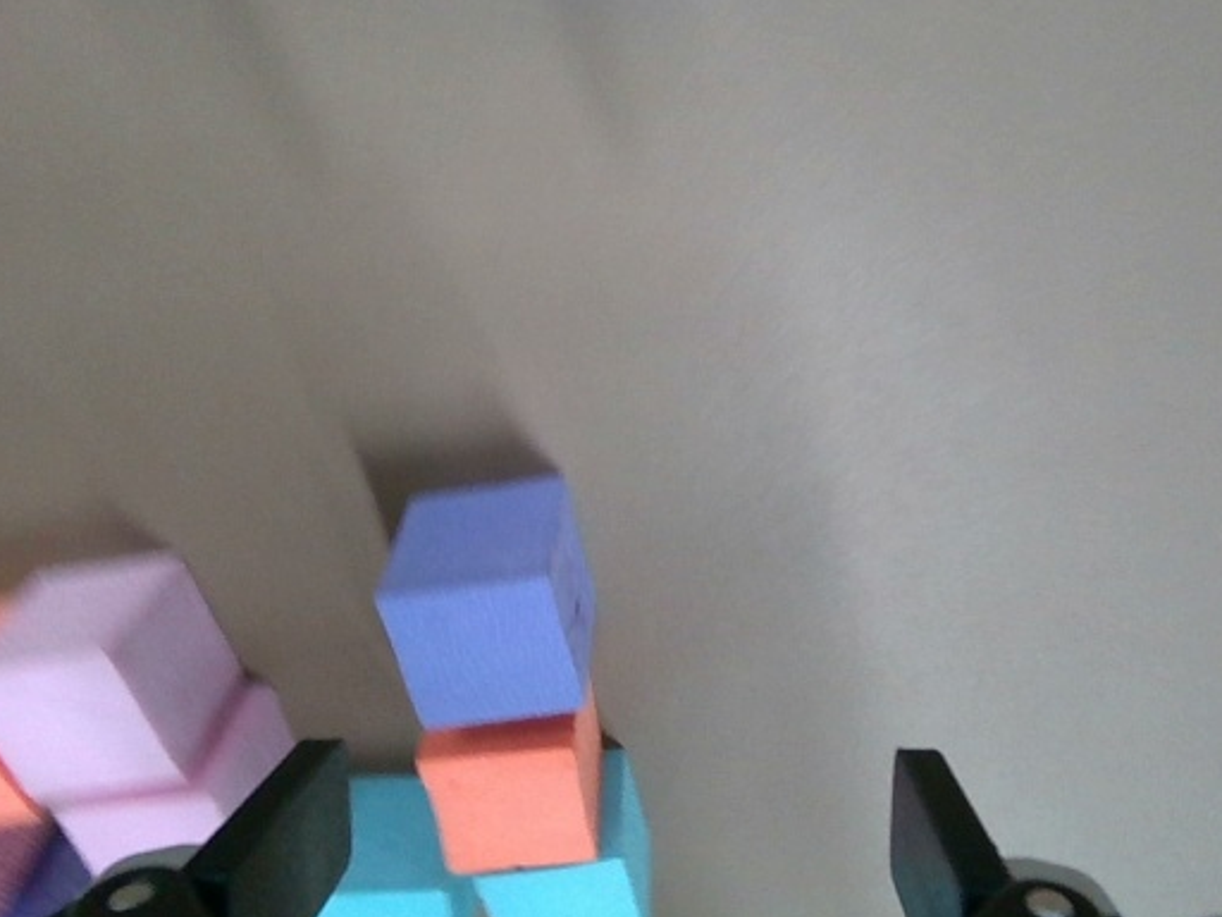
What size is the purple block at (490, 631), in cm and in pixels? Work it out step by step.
Physical size ~ 8.5 cm
Edges: (469, 487), (503, 718)
Size in the image = sqrt((503 - 469)**2 + (718 - 487)**2) = 233 px
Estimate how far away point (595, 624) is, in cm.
38.5
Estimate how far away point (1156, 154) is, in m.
0.30
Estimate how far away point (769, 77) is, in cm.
28.7
